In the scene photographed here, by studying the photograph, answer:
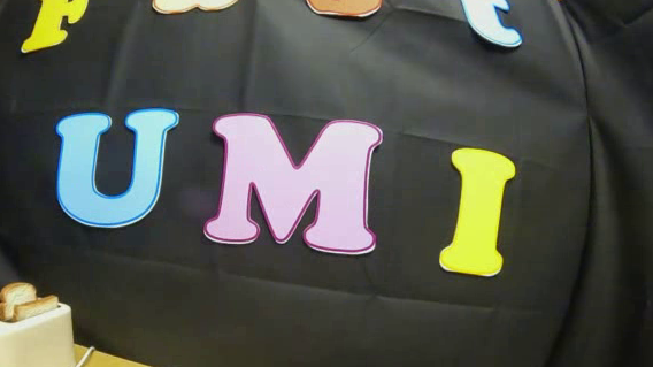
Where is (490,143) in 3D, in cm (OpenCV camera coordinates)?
(35.7, -11.2, 76.2)

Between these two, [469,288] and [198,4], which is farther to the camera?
[198,4]

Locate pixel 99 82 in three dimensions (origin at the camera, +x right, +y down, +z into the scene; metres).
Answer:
(-0.537, -0.321, 0.794)

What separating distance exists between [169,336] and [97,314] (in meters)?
0.193

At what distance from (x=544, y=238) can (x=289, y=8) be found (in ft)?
2.667

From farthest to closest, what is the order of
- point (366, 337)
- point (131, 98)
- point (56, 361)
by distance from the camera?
point (131, 98) > point (366, 337) > point (56, 361)

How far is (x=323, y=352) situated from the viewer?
26.57 inches

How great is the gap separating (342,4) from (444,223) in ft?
2.039

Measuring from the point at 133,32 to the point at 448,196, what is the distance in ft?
2.841

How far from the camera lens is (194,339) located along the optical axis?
26.57 inches

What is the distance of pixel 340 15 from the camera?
0.821 metres

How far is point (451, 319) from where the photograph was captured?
692 millimetres

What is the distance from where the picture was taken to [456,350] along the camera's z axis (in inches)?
26.82

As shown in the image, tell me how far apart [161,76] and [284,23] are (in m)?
0.318

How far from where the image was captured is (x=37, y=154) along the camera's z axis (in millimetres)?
761

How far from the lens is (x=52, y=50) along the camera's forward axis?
82.5 centimetres

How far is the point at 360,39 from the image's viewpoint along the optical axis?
80.5 centimetres

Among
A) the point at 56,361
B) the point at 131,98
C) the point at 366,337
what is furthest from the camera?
the point at 131,98

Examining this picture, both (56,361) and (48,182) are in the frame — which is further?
(48,182)

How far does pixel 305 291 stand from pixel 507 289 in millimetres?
432

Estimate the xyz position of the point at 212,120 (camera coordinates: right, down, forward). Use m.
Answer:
(-0.232, -0.159, 0.763)

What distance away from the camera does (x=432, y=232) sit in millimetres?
723

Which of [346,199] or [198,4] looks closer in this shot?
[346,199]
